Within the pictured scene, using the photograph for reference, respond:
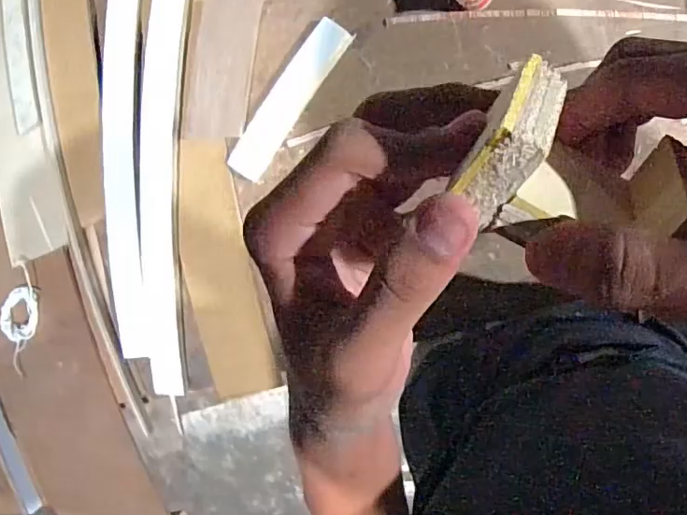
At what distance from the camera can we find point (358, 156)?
17.6 centimetres

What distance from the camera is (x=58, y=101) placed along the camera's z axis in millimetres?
650

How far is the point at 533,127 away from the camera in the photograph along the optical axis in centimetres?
14.3

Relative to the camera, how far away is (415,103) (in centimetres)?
19.9

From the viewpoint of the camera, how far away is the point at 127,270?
0.664m

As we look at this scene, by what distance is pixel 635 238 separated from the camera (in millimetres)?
131

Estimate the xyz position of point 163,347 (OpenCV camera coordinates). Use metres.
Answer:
(-0.222, 0.100, 0.673)

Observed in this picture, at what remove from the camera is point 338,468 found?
0.788 ft

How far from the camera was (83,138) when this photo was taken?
0.660 meters

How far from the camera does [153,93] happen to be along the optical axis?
627 millimetres
